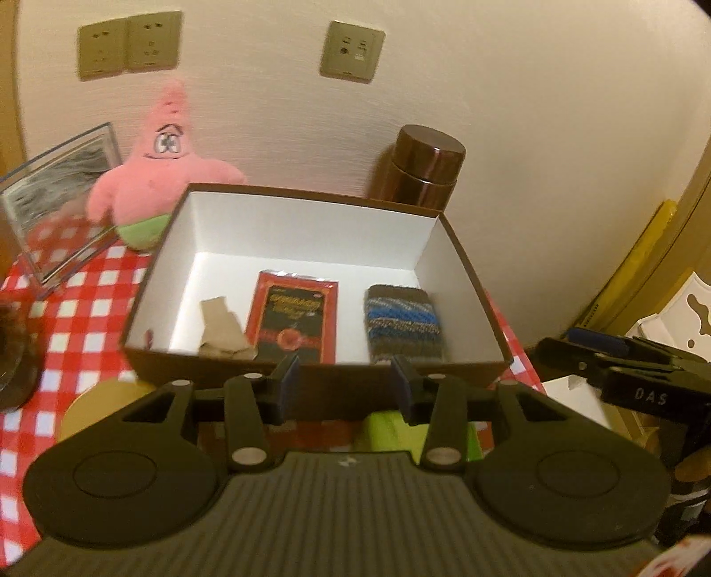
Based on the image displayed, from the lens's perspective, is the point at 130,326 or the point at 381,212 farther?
the point at 381,212

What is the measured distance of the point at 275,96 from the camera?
1.440ft

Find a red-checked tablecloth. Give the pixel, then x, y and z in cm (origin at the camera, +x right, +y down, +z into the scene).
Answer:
(85, 311), at (-34.3, 3.9, 33.3)

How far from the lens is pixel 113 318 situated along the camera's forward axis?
34.0 cm

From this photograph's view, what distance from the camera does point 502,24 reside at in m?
0.400

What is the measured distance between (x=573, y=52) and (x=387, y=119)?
459 mm

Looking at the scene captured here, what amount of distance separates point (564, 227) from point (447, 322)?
71.1 cm

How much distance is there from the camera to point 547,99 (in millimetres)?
524

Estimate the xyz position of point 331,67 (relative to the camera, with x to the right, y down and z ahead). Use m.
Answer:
(-0.024, -0.321, 0.422)

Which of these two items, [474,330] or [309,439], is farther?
[474,330]

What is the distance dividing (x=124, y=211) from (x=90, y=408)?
0.301 m

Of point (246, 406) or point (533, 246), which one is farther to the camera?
point (533, 246)

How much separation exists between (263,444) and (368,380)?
20.1cm

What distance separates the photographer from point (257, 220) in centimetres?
42.2

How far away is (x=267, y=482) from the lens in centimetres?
5.0

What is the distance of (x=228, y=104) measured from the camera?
0.427 metres

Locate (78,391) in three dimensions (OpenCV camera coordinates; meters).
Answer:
(-0.299, 0.122, 0.263)

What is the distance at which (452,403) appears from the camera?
0.262 ft
